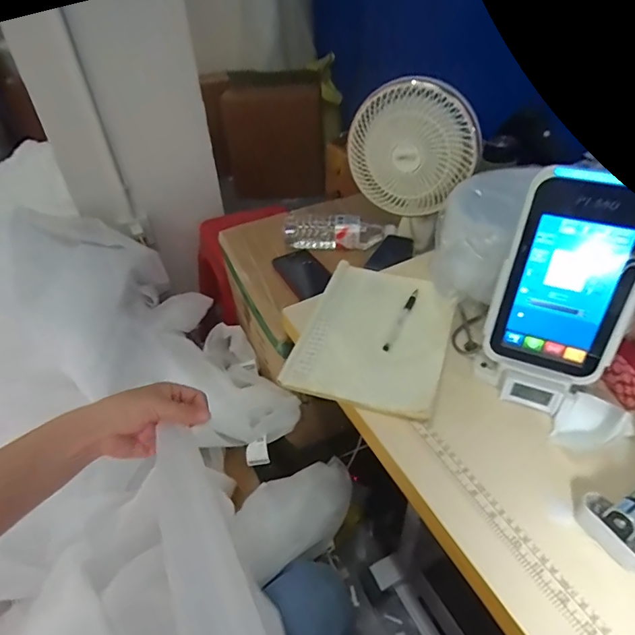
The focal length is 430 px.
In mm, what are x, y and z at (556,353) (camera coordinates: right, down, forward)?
(274, 41, 496)

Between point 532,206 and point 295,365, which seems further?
point 295,365

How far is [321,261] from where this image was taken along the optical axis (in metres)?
0.91

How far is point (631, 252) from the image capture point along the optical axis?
42.9 cm

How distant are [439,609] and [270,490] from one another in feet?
1.67

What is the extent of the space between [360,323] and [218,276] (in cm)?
87.6

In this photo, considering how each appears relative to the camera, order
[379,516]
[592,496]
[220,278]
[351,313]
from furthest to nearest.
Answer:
[220,278] > [379,516] > [351,313] > [592,496]

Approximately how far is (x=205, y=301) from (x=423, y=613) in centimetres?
88.2

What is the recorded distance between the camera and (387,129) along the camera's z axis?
703 mm

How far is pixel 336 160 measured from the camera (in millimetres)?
1649

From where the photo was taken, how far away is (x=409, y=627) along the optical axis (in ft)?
3.16

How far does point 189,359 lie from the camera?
94.7cm

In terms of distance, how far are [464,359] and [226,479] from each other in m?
0.51

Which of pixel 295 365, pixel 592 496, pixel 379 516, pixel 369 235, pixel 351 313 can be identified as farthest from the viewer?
pixel 379 516

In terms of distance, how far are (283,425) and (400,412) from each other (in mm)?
325

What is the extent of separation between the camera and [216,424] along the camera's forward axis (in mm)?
803

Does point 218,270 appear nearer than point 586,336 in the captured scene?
No

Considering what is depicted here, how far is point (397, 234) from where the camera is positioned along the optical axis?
2.900ft

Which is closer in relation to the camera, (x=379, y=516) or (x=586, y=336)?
(x=586, y=336)

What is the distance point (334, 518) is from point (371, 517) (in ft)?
1.44

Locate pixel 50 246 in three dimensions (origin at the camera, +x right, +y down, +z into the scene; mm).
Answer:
(-649, -173, 1051)

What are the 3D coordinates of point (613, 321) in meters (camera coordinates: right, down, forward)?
(0.310, 0.004, 0.453)

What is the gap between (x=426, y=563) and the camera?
100.8 centimetres
